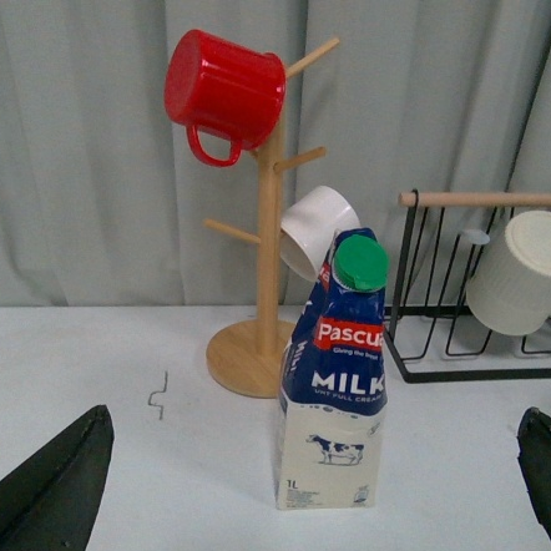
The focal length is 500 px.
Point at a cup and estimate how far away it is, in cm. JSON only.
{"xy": [226, 87], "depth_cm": 34.3}
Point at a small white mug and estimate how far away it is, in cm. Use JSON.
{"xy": [532, 264], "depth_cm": 41.4}
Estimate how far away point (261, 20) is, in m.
0.434
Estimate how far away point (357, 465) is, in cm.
34.3
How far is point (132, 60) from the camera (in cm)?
45.0
